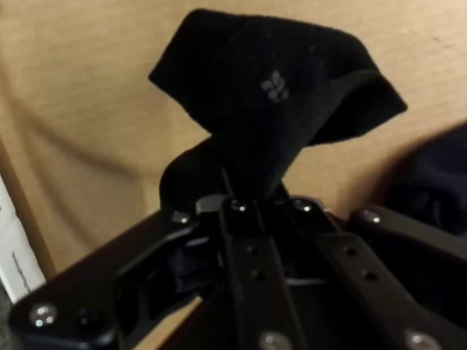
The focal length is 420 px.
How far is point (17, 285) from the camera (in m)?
0.204
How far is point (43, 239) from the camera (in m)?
0.232
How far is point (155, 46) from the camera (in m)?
0.204
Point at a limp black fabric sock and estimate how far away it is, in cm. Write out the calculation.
Position in the image: (274, 80)
Opposite edges: (203, 127), (340, 31)
Size in the image = sqrt((340 - 203)^2 + (127 - 31)^2) = 167 px
Physical size ≈ 5.4 cm
Distance = focal length * physical size / size in the image = 420 * 5.4 / 167 = 13.6 cm
